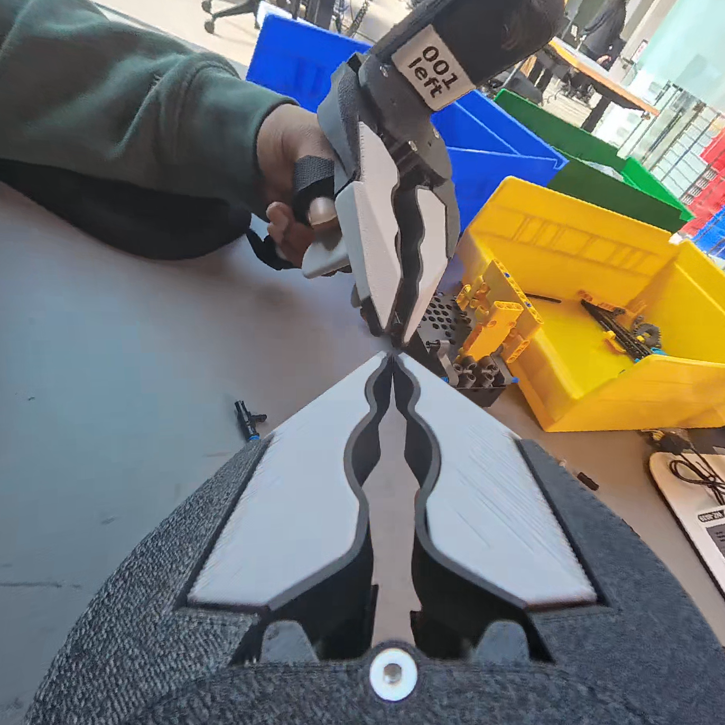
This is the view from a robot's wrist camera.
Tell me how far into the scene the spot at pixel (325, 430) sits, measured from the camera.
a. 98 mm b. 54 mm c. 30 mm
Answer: a
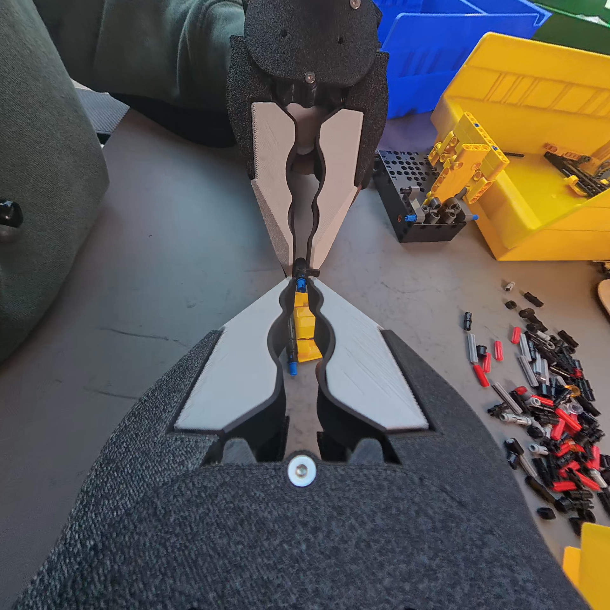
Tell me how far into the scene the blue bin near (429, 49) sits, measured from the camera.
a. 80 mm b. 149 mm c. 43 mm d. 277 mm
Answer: d
